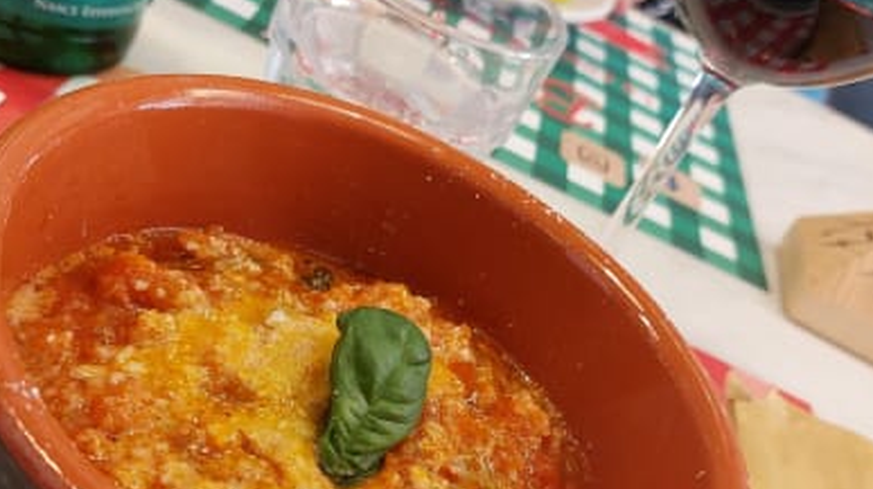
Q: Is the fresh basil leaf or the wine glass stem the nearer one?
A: The fresh basil leaf.
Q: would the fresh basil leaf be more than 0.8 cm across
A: Yes.
